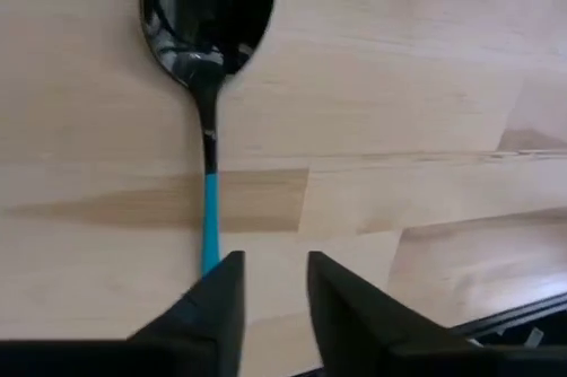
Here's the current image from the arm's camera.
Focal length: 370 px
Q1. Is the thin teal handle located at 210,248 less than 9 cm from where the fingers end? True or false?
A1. True.

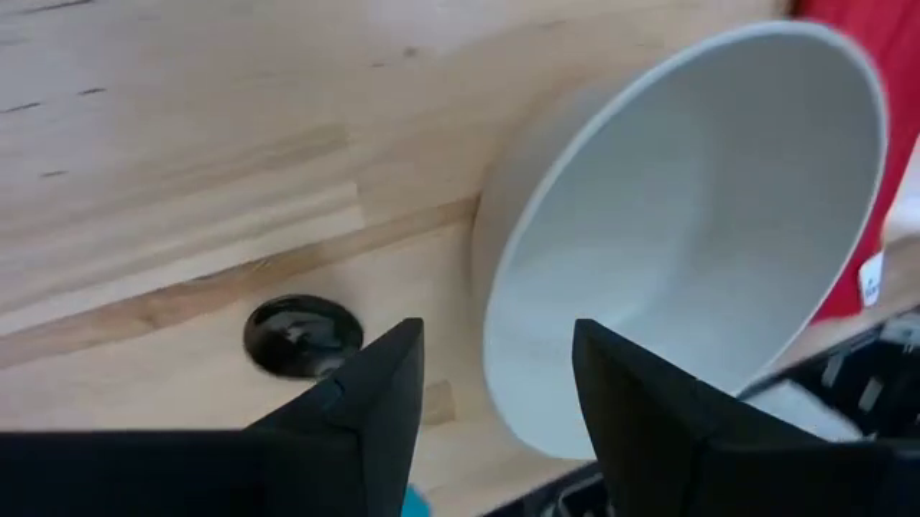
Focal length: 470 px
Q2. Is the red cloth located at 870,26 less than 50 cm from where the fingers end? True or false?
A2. True.

